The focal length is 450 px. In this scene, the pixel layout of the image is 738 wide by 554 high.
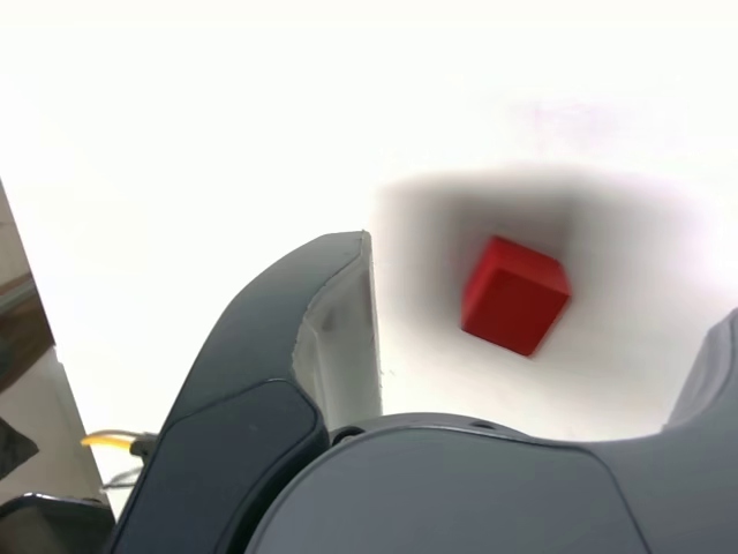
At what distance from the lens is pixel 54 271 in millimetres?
326

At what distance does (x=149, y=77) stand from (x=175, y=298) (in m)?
0.142

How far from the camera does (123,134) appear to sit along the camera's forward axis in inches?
10.32

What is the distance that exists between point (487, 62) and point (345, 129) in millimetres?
75

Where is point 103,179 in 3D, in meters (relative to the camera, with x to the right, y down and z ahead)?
(-0.164, -0.062, 0.280)

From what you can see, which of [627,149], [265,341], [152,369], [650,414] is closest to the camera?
[265,341]

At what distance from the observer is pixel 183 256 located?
294mm

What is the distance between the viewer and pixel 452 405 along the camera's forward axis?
303mm

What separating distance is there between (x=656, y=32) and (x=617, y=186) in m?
0.066

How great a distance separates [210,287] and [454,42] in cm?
20.8

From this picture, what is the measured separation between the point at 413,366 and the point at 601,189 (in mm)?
152

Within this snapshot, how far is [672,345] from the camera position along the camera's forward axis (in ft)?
0.818

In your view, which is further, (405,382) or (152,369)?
(152,369)

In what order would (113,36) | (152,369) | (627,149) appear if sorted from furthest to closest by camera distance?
(152,369) → (113,36) → (627,149)

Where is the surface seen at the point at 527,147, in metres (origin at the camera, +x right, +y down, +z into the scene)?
(0.079, -0.063, 0.218)

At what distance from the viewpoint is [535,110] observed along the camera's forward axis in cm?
21.0

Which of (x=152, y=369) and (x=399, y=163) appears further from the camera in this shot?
(x=152, y=369)

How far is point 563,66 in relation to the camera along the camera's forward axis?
20.0 centimetres

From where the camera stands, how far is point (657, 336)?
0.249 metres

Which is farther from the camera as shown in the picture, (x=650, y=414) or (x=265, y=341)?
(x=650, y=414)

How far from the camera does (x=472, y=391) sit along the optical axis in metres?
0.295

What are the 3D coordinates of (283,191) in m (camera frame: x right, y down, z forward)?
(-0.047, -0.049, 0.257)

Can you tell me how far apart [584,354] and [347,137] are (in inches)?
7.25
